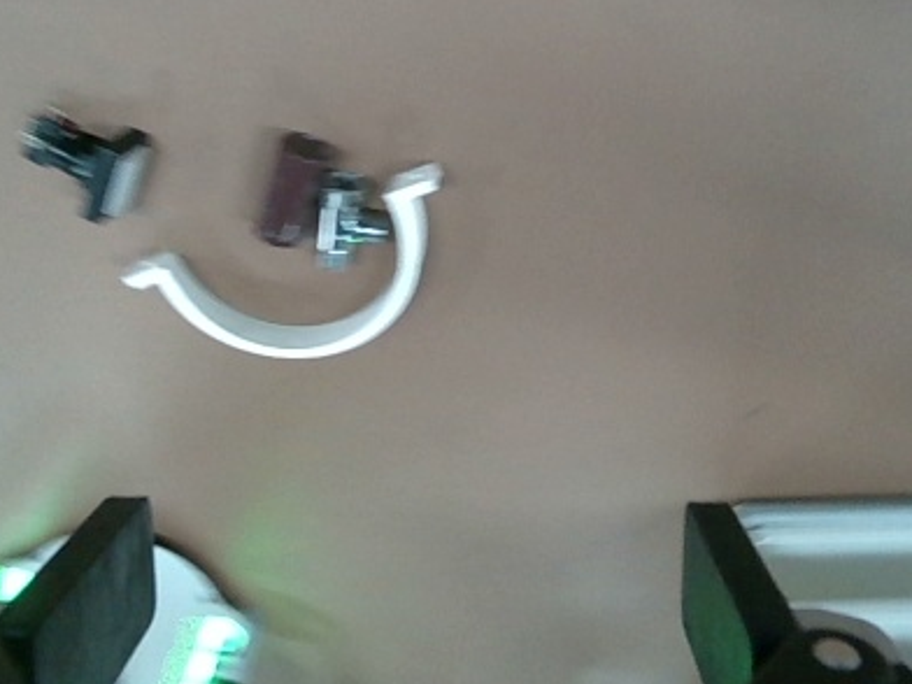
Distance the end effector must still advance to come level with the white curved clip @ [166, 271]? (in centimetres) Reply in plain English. Depth-wise, along the approach, the white curved clip @ [166, 271] lies in front of the fingers by 37.7cm.
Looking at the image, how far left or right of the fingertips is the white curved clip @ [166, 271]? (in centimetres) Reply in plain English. The left/right gap between the gripper fingers and the white curved clip @ [166, 271] measures 17.6cm left.
